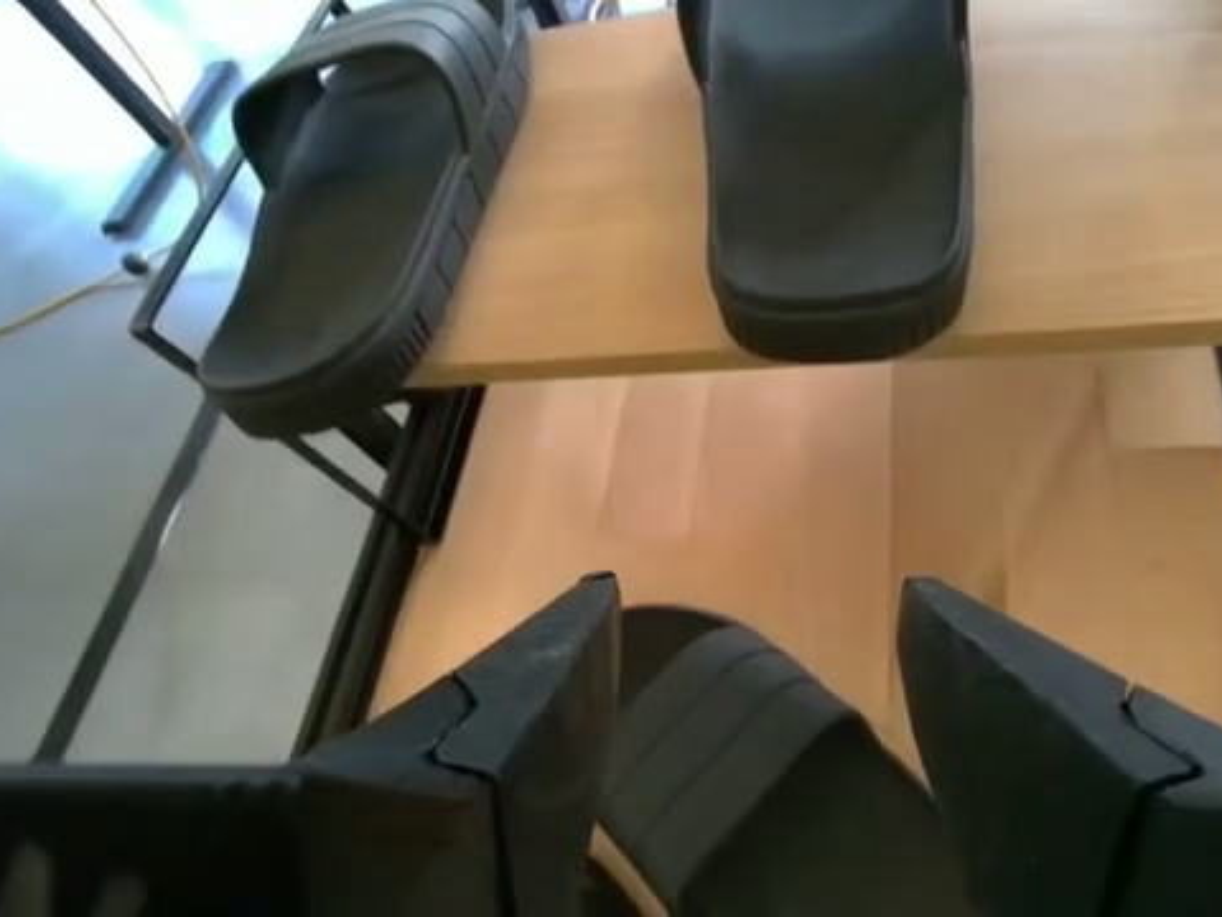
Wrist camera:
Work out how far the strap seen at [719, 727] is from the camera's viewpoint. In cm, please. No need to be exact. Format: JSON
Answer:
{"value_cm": 29}
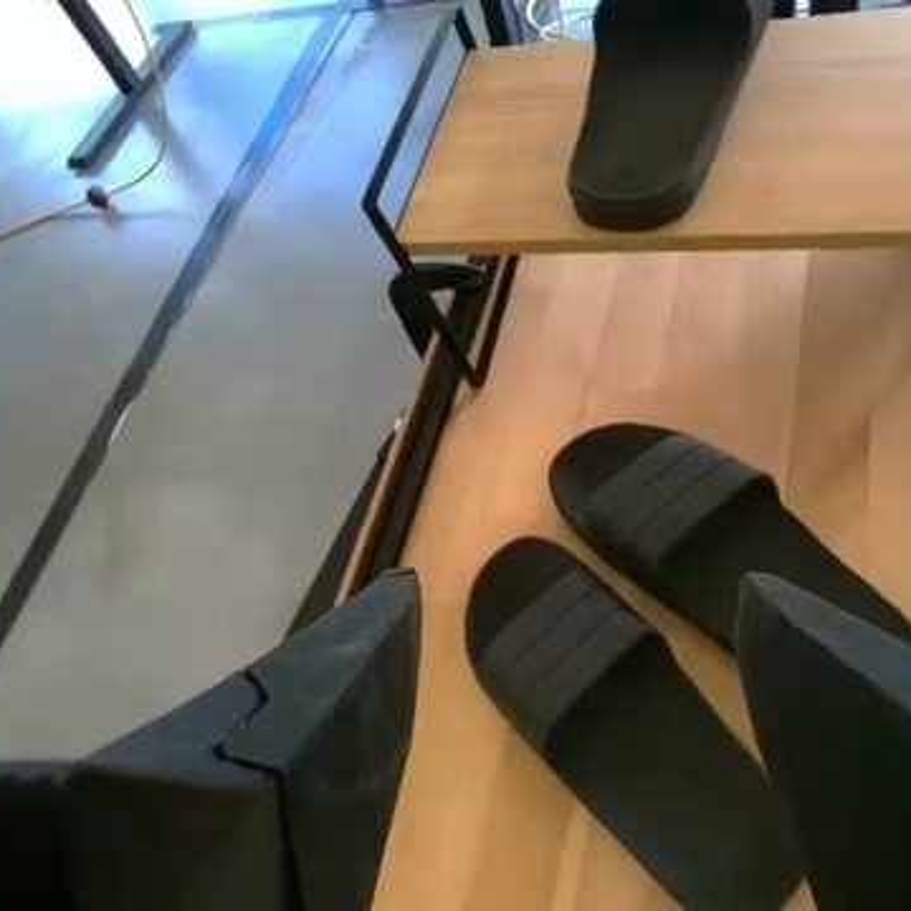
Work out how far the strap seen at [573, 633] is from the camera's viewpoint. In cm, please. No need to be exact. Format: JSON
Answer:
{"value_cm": 44}
